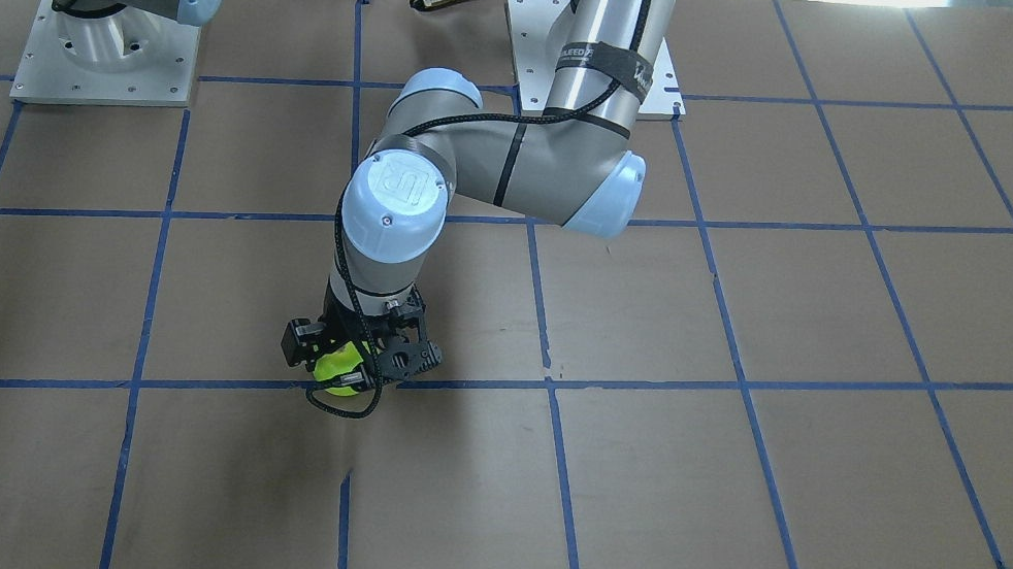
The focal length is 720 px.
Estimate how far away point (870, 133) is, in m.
1.09
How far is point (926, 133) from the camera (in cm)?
109.6
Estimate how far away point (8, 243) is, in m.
0.93
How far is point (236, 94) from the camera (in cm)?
107.1
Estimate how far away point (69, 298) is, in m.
0.90
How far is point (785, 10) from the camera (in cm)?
121.8
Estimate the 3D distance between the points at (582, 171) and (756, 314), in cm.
48.1
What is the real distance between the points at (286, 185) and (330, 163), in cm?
7.0
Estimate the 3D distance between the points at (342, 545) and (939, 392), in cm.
74.4
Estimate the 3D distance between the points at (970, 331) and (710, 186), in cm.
37.1
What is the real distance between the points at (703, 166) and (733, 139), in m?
0.08
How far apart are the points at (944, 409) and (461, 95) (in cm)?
72.9
